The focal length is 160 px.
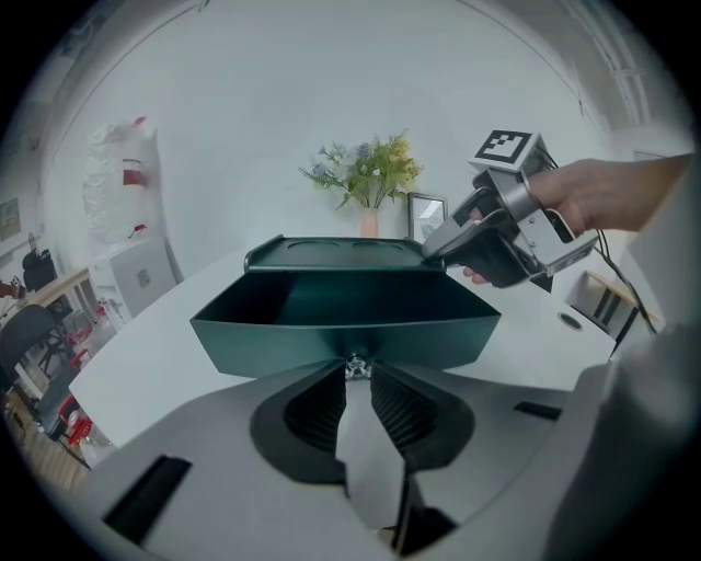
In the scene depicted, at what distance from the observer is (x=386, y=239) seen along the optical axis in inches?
11.80

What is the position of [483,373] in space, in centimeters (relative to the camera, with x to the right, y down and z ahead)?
(13.9, 10.2, 13.7)

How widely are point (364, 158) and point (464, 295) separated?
35.0cm

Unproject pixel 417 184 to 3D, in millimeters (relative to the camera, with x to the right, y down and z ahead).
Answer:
(221, -327, 507)

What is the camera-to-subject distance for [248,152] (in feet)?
1.35

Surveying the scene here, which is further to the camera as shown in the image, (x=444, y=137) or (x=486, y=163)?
(x=444, y=137)

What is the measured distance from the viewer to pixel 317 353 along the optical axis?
0.12m

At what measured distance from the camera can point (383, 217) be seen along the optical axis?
0.55m

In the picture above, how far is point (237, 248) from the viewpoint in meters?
0.54

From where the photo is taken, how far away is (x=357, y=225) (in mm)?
548

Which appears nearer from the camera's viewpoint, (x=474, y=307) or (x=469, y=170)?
(x=474, y=307)

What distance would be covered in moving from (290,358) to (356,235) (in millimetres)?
494

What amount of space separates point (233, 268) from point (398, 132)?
2.078 feet

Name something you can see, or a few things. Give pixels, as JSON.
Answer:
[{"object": "small metal knob", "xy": [354, 367]}, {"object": "drawer", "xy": [344, 319]}]

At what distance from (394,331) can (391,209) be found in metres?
0.51

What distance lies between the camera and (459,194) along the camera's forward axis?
0.52 m

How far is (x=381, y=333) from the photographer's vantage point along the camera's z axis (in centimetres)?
11.6

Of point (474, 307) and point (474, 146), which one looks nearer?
point (474, 307)
